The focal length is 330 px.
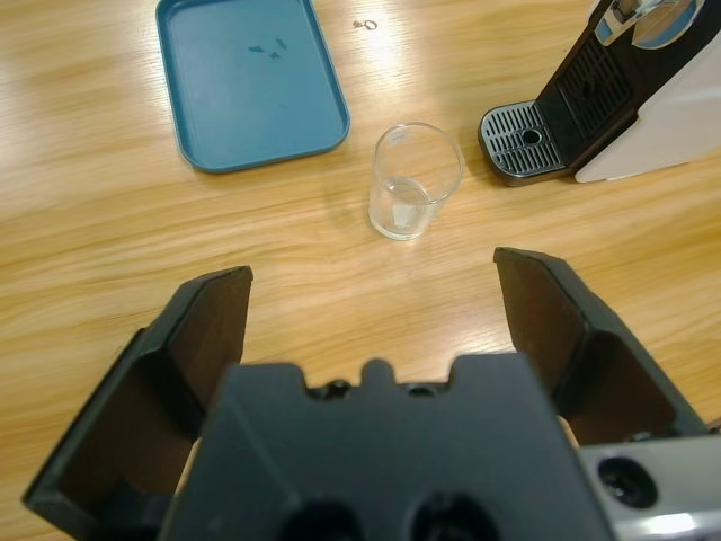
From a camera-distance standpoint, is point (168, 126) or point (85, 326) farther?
point (168, 126)

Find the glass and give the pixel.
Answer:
(414, 182)

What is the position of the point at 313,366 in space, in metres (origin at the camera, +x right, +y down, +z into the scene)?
(-0.049, 0.067, 0.299)

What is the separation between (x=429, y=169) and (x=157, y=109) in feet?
0.95

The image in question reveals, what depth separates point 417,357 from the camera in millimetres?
309

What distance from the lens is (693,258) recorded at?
35.8cm

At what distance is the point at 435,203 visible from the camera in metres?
0.27

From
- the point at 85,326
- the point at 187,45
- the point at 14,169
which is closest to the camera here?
the point at 85,326

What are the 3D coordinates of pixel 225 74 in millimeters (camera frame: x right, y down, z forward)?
(-152, -232, 356)

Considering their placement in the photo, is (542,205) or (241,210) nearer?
(241,210)

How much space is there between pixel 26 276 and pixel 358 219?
0.31 metres

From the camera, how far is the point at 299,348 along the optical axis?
0.30m

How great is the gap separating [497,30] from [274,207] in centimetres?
35.4

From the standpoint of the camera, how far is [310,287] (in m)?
0.32

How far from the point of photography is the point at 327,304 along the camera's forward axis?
31.2 centimetres

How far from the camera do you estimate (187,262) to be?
1.017 feet

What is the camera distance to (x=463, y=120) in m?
0.37

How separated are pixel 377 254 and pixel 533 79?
0.955 feet
